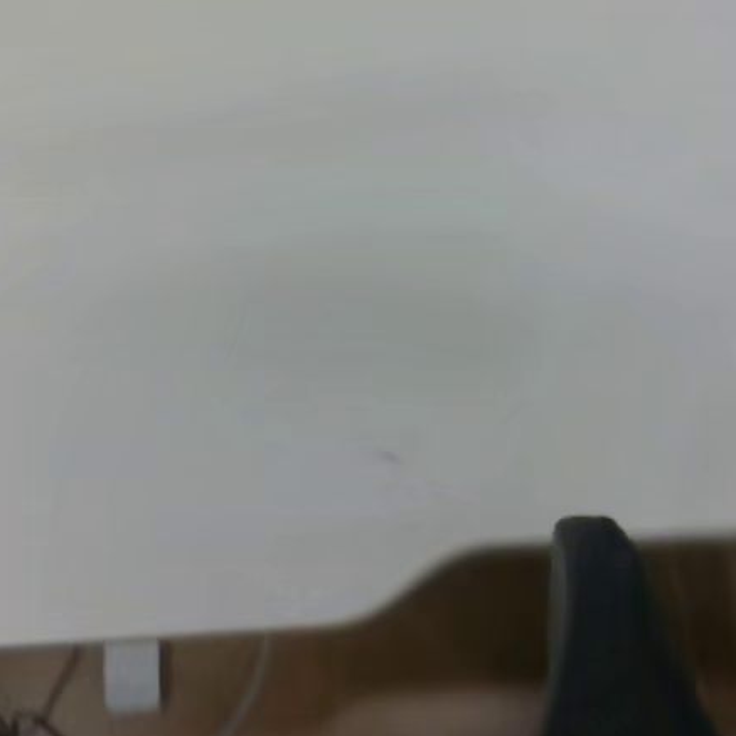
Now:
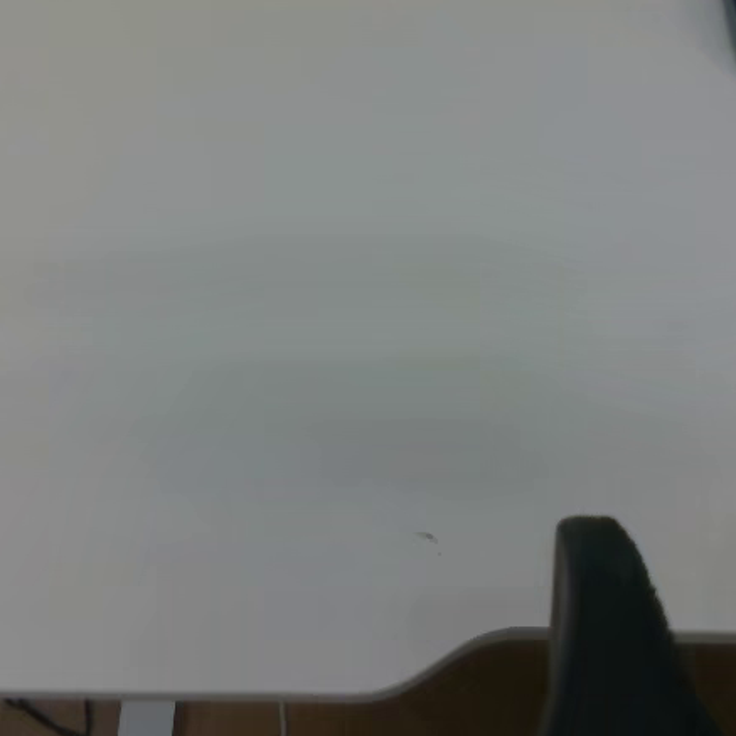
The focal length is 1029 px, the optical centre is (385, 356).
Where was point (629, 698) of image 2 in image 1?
on the gripper
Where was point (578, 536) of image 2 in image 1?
on the gripper
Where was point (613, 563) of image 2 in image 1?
on the gripper
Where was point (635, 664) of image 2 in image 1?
on the gripper
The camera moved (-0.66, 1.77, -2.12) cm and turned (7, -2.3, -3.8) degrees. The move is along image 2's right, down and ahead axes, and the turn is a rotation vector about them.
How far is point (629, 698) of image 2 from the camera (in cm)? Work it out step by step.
Same point in image 1: it moves with the camera, so can't triangulate
Depth by eye ~ 8.7 cm
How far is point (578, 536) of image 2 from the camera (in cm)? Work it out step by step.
Same point in image 1: it moves with the camera, so can't triangulate
Depth by eye ~ 11.9 cm
